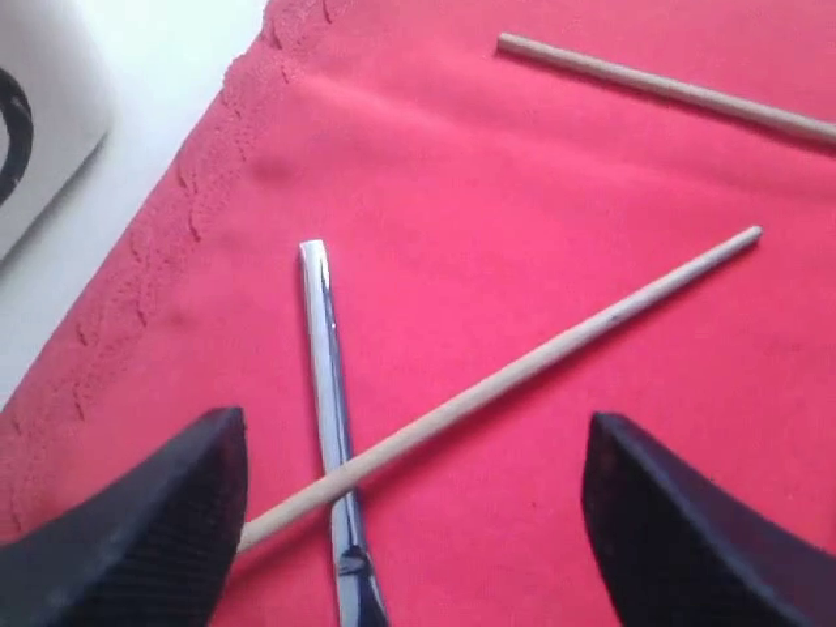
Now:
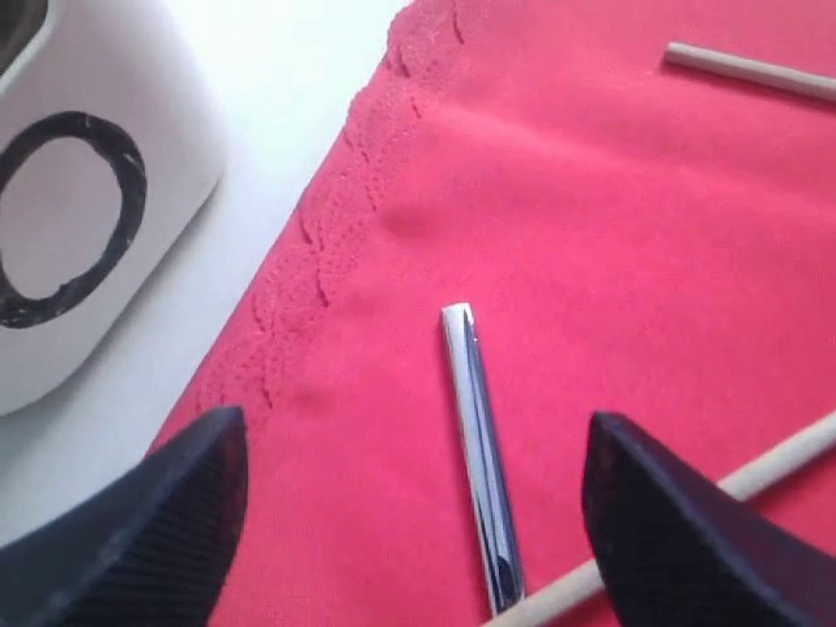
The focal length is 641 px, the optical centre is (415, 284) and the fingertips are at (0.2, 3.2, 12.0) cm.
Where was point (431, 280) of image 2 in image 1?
[291, 220]
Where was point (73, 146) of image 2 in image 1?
out of view
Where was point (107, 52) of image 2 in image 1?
out of view
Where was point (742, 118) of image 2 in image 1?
[553, 95]
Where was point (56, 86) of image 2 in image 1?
out of view
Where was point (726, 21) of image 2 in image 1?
[550, 18]
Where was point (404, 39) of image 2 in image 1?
[278, 16]
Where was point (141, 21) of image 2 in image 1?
out of view
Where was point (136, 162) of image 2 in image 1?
[23, 107]
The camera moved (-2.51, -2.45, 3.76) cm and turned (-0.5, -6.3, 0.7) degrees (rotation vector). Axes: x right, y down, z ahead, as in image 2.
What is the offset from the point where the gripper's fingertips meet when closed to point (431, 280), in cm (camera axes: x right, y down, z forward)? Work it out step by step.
Match in image 1: (291, 220)
Lens distortion: small
Corrected for the turn = (291, 220) rotated by (0.5, 6.3, -0.7) degrees = (362, 216)
Parallax in x = 362 - 431 = -69 px
Pixels from centre = 362 - 415 = -53 px
Depth = (focal length * move right - pixels from centre * move ahead) / parallax = (641 * (-2.51) - (-53) * 3.76) / (-69) = (-1608.91 - (-199.28)) / (-69) = -1409.63 / (-69) = 20.4 cm
Right of the camera = (x - centre x) * depth / focal length = (431 - 415) * 20.4 / 641 = 0.5 cm
Down from the camera = (y - centre y) * depth / focal length = (280 - 284) * 20.4 / 641 = -0.1 cm
Offset = (right, down, depth) - fingertips = (0.5, -0.1, 20.4) - (0.2, 3.2, 12.0) = (0.3, -3.3, 8.4) cm
Is that point where the fingertips would close? no
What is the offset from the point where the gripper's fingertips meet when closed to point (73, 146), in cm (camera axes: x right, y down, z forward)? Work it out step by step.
Match in image 1: out of view, so can't triangulate
Estimated depth: about 17.8 cm
Right of the camera = (x - centre x) * depth / focal length = (73 - 415) * 17.8 / 641 = -9.5 cm
Down from the camera = (y - centre y) * depth / focal length = (146 - 284) * 17.8 / 641 = -3.8 cm
Offset = (right, down, depth) - fingertips = (-9.5, -3.8, 17.8) - (0.2, 3.2, 12.0) = (-9.7, -7.0, 5.8) cm
Is that point where the fingertips would close? no
